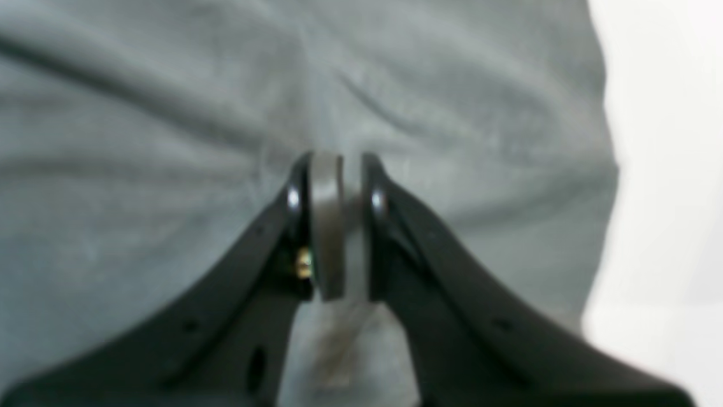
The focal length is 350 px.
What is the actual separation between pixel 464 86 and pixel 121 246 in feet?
0.48

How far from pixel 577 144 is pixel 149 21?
7.17 inches

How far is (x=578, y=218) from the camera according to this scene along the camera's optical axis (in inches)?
6.41

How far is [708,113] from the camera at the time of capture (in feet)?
0.59

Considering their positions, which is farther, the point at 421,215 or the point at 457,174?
the point at 457,174

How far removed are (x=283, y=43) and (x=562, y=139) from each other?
127 mm

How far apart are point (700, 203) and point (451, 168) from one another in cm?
13.7

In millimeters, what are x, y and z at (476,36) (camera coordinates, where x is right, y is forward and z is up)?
(49, 150, 71)

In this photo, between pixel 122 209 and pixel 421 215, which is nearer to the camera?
pixel 421 215

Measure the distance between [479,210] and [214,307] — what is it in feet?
0.39

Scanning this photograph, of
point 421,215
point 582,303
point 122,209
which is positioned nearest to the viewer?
point 421,215

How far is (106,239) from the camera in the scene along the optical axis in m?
0.12

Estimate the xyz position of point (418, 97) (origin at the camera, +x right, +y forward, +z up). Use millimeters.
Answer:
(24, 148, 45)

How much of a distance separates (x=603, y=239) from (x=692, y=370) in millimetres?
91

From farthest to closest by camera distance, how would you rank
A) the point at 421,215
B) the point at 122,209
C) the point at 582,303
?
the point at 582,303
the point at 122,209
the point at 421,215

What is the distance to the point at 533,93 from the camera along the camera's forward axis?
155 millimetres

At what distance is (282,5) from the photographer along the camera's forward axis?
0.14 m

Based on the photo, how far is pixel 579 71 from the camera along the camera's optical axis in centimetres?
16.1

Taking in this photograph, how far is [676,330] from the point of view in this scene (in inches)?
7.03

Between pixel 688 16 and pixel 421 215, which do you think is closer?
pixel 421 215

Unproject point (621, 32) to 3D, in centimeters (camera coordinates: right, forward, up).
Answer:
(12.0, 16.4, 7.9)

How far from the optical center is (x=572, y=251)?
0.16 meters

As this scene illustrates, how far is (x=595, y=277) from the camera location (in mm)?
166
